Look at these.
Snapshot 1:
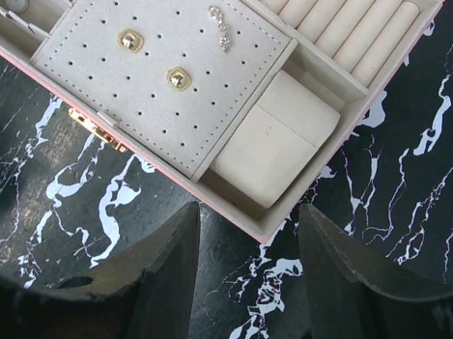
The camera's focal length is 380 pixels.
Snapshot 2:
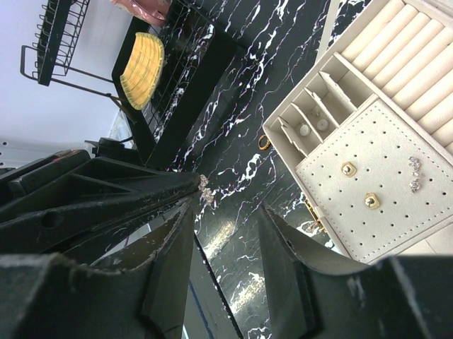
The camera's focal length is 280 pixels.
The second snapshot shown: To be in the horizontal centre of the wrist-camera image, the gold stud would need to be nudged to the left.
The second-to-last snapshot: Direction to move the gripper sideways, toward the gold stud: left.
